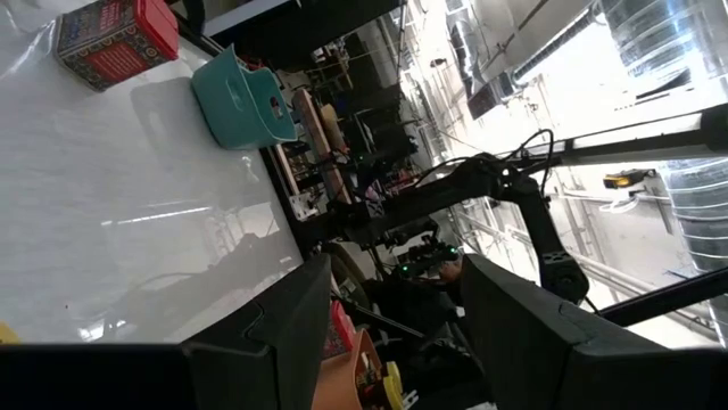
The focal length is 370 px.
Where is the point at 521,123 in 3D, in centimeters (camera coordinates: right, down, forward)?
(163.5, -89.1, 386.7)

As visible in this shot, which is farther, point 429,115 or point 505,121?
point 429,115

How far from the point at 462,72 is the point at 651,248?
2.87 meters

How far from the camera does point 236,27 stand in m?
2.79

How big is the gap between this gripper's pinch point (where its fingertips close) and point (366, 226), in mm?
600

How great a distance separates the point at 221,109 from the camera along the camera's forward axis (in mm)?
516

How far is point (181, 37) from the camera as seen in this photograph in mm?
551

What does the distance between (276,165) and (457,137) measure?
4.29 m

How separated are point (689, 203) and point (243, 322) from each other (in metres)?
2.72

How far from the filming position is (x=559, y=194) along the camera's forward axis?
12.525ft

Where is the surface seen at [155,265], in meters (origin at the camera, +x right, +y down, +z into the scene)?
(-0.184, 0.050, 0.319)

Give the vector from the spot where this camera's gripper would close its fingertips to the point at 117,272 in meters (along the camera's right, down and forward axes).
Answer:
(-0.198, 0.030, 0.167)

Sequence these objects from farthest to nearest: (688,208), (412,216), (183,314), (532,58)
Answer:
(532,58), (688,208), (412,216), (183,314)

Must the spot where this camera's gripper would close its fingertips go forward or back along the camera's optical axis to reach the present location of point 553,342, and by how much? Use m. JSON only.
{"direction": "back", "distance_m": 0.047}

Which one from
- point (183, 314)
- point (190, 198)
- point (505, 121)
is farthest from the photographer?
point (505, 121)

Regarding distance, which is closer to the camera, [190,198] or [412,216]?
[190,198]

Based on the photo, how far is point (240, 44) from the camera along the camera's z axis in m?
2.99

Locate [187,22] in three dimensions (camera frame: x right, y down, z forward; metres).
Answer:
(-0.275, -0.285, 0.560)

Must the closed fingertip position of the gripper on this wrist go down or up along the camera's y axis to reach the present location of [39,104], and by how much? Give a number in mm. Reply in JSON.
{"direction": "up", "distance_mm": 95}

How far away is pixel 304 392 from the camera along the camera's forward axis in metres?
0.07

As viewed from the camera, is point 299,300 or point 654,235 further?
point 654,235

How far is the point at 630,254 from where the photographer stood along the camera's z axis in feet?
10.48

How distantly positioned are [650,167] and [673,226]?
18.53 inches

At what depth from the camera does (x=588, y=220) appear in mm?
3598

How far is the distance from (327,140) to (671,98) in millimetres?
1929

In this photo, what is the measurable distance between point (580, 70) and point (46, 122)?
345.2cm

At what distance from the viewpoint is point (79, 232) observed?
0.26 m
